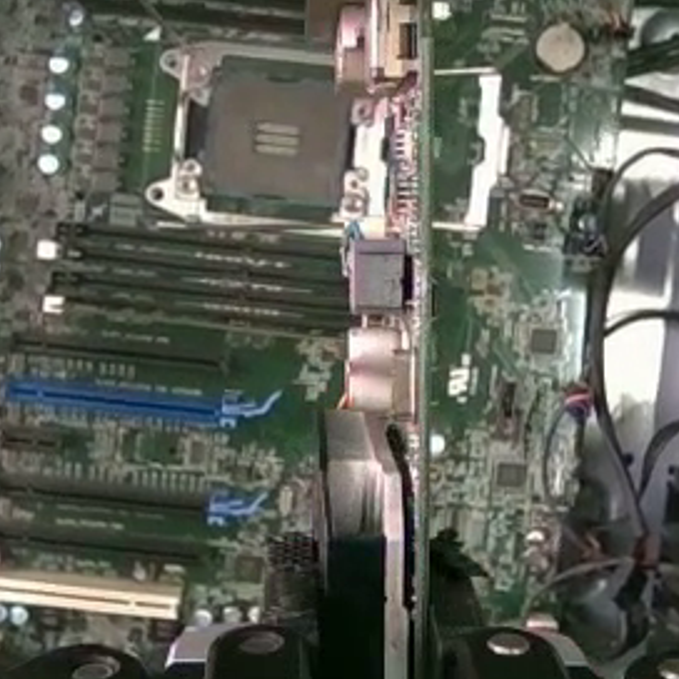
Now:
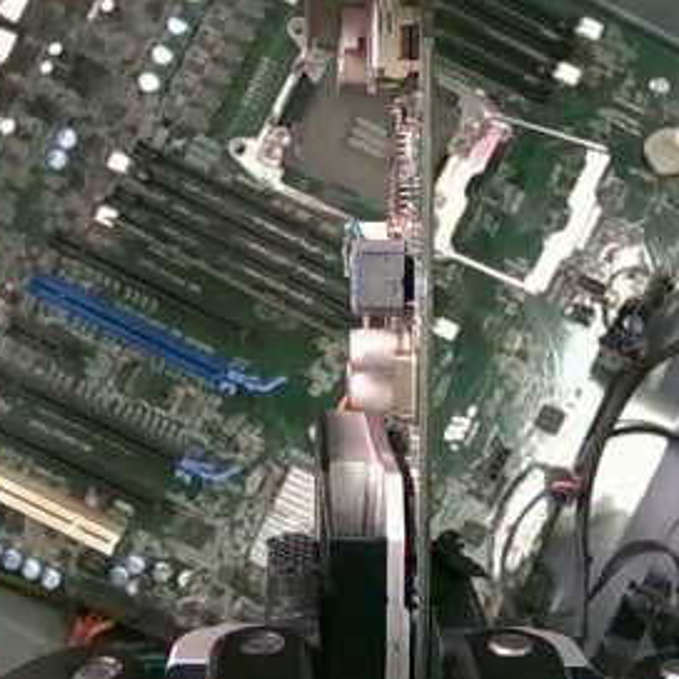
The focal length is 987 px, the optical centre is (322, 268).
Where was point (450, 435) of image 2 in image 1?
[454, 390]
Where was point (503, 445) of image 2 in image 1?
[506, 381]
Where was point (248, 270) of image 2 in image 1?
[206, 306]
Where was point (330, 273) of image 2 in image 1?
[285, 279]
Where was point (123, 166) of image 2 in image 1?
[52, 251]
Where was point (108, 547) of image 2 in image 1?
[171, 612]
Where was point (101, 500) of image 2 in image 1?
[149, 571]
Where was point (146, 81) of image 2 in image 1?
[45, 163]
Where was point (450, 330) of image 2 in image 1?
hidden
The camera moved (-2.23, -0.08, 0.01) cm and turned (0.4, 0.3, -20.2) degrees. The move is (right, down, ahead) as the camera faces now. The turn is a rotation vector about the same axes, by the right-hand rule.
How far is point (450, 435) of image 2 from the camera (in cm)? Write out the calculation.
Match in image 1: (454, 390)
Lens distortion: small
With the camera's turn undone = (454, 390) rotated by (-0.4, -0.3, 20.2) degrees = (398, 434)
Shift in x = 398 - 450 = -52 px
Pixels from centre = 398 - 322 = 76 px
Depth = (focal length · move right - pixels from centre · move ahead) / shift = (987 · (-2.23) - 76 · 0.01) / (-52) = (-2201.01 - 0.76) / (-52) = -2201.77 / (-52) = 42.3 cm
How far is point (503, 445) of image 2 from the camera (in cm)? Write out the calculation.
Match in image 1: (506, 381)
Lens distortion: small
With the camera's turn undone = (506, 381) rotated by (-0.4, -0.3, 20.2) degrees = (449, 443)
Shift in x = 449 - 503 = -54 px
Pixels from centre = 449 - 322 = 127 px
Depth = (focal length · move right - pixels from centre · move ahead) / shift = (987 · (-2.23) - 127 · 0.01) / (-54) = (-2201.01 - 1.27) / (-54) = -2202.28 / (-54) = 40.8 cm
